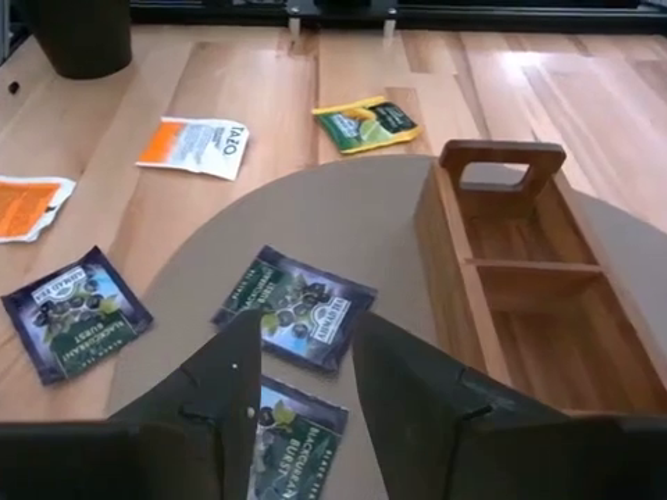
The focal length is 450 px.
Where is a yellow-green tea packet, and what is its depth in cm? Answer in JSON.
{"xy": [366, 124], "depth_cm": 38.2}
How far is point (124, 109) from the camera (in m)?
0.410
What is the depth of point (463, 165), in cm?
27.3
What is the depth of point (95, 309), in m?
0.263
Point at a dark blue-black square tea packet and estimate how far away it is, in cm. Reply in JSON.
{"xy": [310, 300], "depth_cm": 26.4}
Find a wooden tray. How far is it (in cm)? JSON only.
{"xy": [539, 324], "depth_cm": 25.0}
